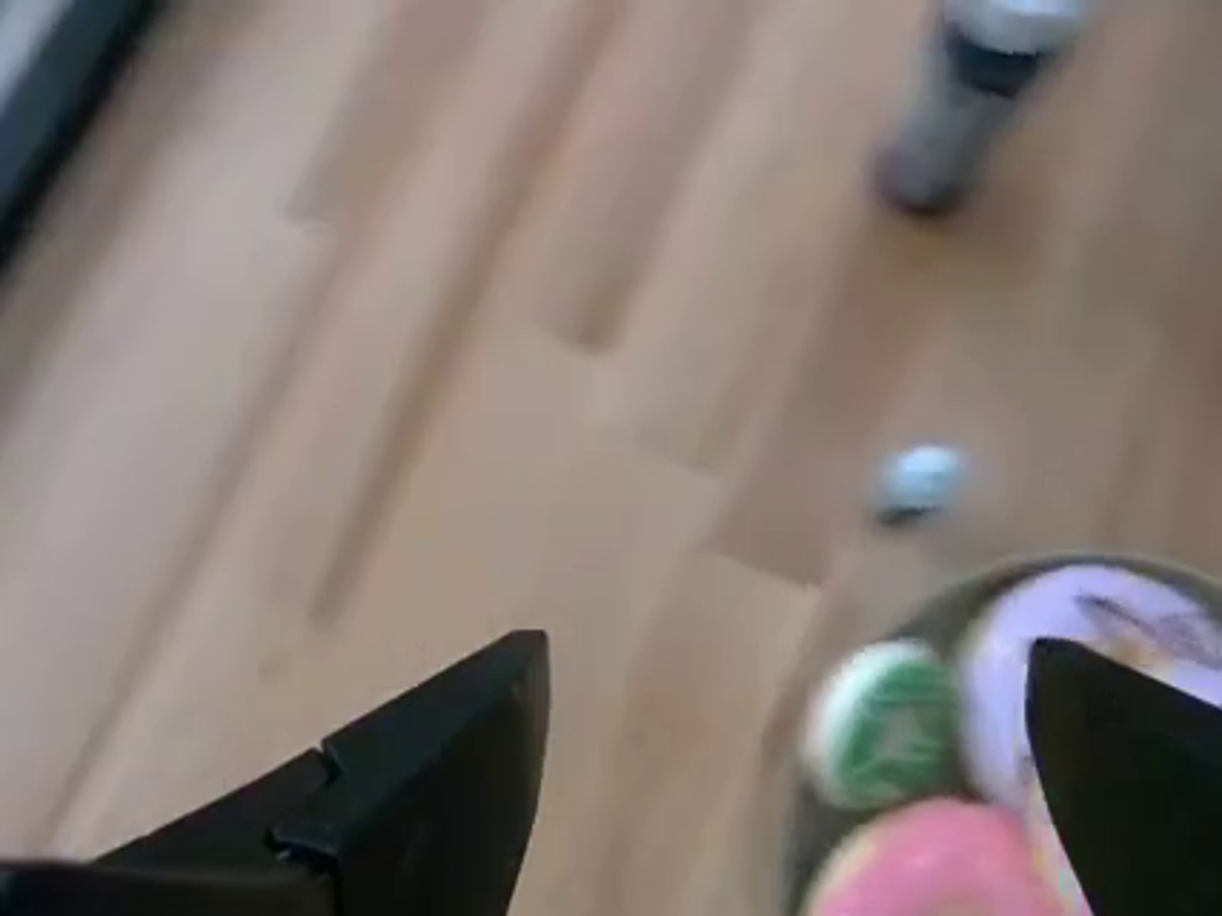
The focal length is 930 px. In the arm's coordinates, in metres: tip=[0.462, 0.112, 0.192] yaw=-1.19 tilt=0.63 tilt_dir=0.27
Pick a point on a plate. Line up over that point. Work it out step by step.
Plate: at (831, 863)
Going straight down, the gripper lands at: (715, 746)
Gap right in the image ≈ 0.031 m
Gap up in the image ≈ -0.033 m
Image right, in the arm's axes = (cos(yaw), sin(yaw)) = (cos(-1.19), sin(-1.19)) = (0.372, -0.928)
Image up, in the arm's axes = (-sin(yaw), cos(yaw)) = (0.928, 0.372)
Move = gap right * image right + gap up * image up = 0.031 * (0.372, -0.928) + (-0.033) * (0.928, 0.372) = (-0.019, -0.041) m
Target = tip + move = (0.462, 0.112) + (-0.019, -0.041) = (0.443, 0.071) m
Distance to move = sqrt((-0.019)^2 + (-0.041)^2) = 0.045 m
Lined up before the move (within 0.02 m)? 0.045 >= 0.02, so no
